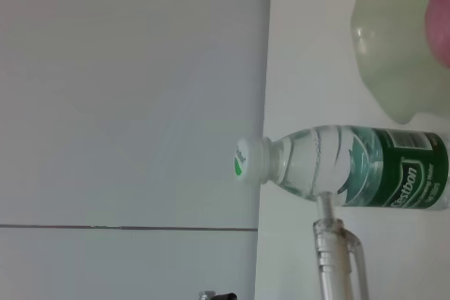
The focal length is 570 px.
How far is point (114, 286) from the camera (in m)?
0.842
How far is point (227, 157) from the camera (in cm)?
87.5
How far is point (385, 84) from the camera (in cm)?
45.6
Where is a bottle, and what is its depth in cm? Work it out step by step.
Pixel: (371, 166)
Edge pixels: (353, 206), (358, 126)
Apparent size = sqrt((358 - 353)^2 + (206 - 126)^2) = 80 px
Physical size ≈ 5.7 cm
Distance from the camera = focal length * physical size / apparent size = 570 * 5.7 / 80 = 40.6 cm
